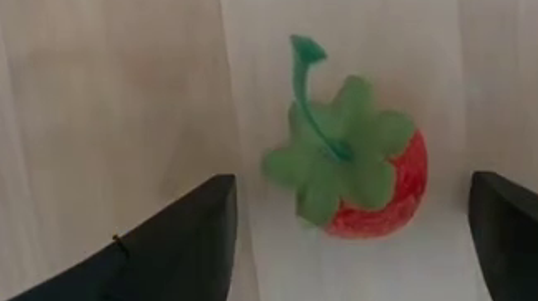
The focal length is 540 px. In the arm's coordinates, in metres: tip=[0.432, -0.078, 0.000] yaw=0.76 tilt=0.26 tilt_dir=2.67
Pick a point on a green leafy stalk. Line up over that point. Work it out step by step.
Green leafy stalk: pixel (358, 182)
Spot straight below the gripper: (352, 190)
Offset right in the image ≈ 0.001 m
Offset up in the image ≈ 0.001 m
Image right, in the arm's axes = (cos(yaw), sin(yaw)) = (cos(0.76), sin(0.76)) = (0.725, 0.689)
Image up, in the arm's axes = (-sin(yaw), cos(yaw)) = (-0.689, 0.725)
Move = offset right · image right + offset up · image up = 0.001 · (0.725, 0.689) + 0.001 · (-0.689, 0.725) = (0.000, 0.001) m
Target = tip + move = (0.432, -0.078) + (0.000, 0.001) = (0.432, -0.077) m
Length of the move = √(0.000² + 0.001²) = 0.001 m
Lined up to begin with (within 0.02 m)? 0.001 < 0.02, so yes
